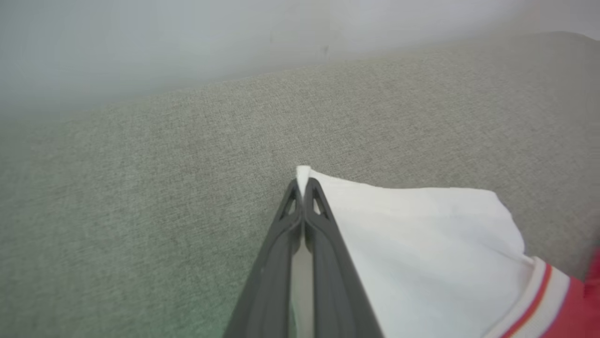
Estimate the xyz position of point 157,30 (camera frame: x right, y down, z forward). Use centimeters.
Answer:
(-14.2, -13.4, 22.7)

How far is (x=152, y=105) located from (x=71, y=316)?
0.396ft

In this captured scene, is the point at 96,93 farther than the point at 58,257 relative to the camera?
Yes

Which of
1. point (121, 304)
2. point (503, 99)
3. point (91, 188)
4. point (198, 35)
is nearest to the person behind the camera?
point (121, 304)

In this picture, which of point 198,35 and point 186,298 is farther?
point 198,35

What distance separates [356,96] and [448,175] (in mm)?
85

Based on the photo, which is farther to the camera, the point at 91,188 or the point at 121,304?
the point at 91,188

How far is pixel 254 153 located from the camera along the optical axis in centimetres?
13.6

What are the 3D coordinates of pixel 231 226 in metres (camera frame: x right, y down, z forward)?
(-0.032, 0.031, 0.110)

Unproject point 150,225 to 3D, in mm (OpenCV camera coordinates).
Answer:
(-69, 30, 107)

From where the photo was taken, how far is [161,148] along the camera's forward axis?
0.132m

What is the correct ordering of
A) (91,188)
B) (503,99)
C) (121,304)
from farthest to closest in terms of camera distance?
(503,99), (91,188), (121,304)

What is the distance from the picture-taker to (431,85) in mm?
200

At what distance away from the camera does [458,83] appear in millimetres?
209

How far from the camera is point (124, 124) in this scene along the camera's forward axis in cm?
14.1

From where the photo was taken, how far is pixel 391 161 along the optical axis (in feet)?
0.474

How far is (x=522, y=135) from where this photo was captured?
17.8cm

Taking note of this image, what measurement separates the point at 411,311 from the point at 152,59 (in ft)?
1.034

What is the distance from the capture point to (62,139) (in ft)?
0.426

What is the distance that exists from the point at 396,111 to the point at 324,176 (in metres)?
0.087

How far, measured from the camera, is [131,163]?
0.125 meters

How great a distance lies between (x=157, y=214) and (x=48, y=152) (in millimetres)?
81
